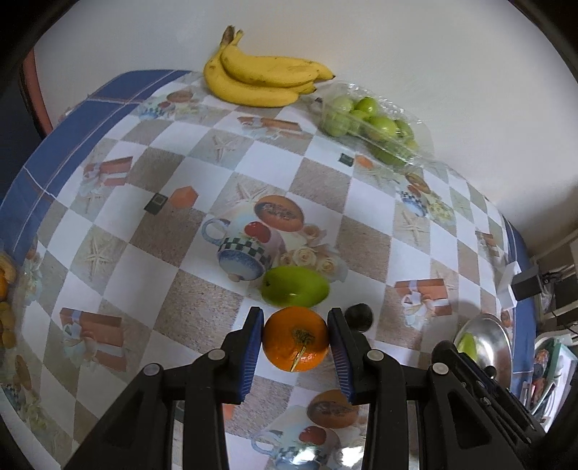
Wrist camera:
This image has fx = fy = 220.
Relative to the camera, the dark cherry seen at (x=359, y=316) sits at a depth of 182 millimetres.
The straight-line distance between the dark cherry seen at (x=359, y=316) and the green mango seen at (x=295, y=291) is 64 millimetres.
The green mango seen at (x=295, y=291) sits 167 millimetres from the camera.
The offset in depth of the point at (x=194, y=80) relative to the point at (x=218, y=387) is 241 millimetres.
Seen from the camera, the point at (x=399, y=282) lies at a depth of 226 millimetres.
From the look of it, the point at (x=362, y=180) is 269 millimetres from the camera.
